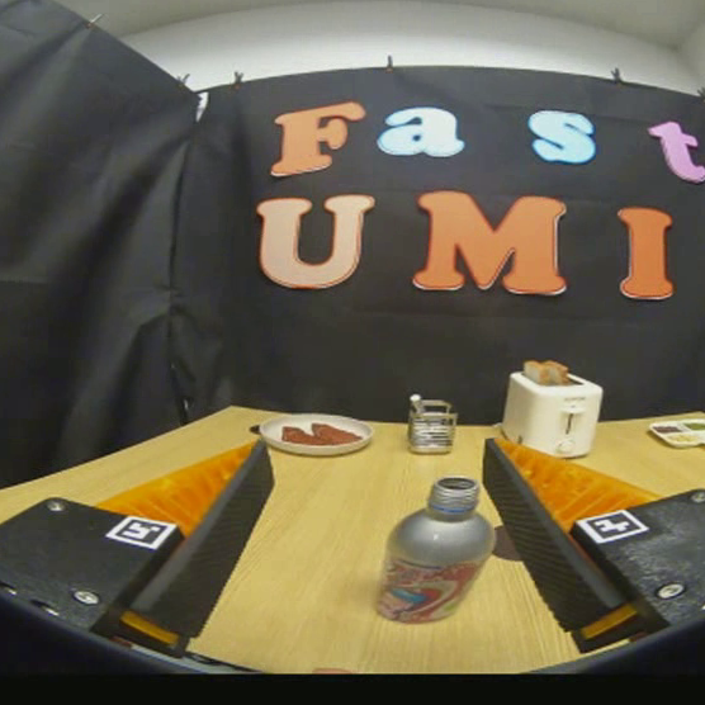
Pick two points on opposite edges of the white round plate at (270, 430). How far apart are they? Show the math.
Real span ≈ 20.6 cm
Opposite edges: (260, 434), (372, 434)
Span in pixels = 372 - 260 = 112 px
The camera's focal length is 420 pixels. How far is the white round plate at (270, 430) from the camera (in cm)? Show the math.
Distance = focal length · real span / span in pixels = 420 · 20.6 / 112 = 77.2 cm
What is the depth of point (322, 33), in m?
1.057
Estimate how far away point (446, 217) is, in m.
0.851
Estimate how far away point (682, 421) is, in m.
0.637
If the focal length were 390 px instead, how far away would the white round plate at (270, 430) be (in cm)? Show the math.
Distance = focal length · real span / span in pixels = 390 · 20.6 / 112 = 71.7 cm
